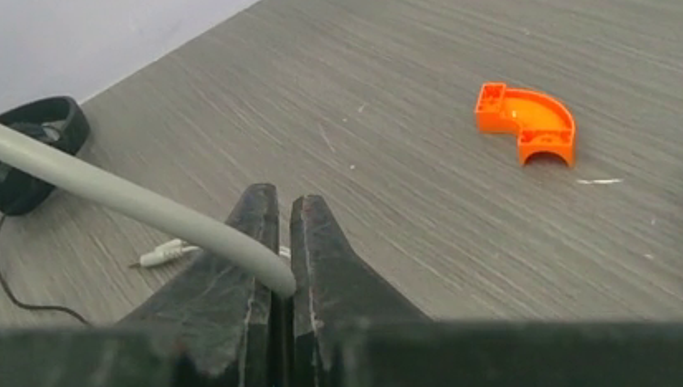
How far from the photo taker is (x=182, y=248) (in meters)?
0.469

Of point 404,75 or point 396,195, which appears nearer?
point 396,195

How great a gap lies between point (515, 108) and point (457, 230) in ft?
0.340

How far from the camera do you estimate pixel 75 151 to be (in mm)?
580

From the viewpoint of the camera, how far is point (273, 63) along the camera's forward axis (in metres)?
0.632

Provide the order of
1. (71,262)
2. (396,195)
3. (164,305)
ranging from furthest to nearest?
(71,262) > (396,195) > (164,305)

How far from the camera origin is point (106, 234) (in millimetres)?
516

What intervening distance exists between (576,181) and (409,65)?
0.609 feet

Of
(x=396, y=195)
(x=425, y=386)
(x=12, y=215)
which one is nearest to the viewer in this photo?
(x=425, y=386)

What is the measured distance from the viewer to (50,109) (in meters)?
0.642

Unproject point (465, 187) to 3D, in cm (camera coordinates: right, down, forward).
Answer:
(7.7, -0.5, 45.9)

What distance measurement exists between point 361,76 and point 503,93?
132 mm

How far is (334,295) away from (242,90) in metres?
0.537

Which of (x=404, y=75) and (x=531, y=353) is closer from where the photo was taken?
(x=531, y=353)

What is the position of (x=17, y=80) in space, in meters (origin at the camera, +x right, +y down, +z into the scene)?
(-0.333, -0.116, 0.707)

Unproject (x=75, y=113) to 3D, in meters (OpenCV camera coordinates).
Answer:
(-0.228, -0.068, 0.595)

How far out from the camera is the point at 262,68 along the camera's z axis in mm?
631

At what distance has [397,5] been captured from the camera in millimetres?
649

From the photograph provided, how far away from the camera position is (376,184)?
48.3cm

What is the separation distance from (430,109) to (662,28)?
179mm

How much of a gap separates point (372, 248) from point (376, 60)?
0.209m

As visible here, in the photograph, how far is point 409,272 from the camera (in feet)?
1.381

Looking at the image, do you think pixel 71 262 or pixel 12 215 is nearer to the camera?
pixel 71 262
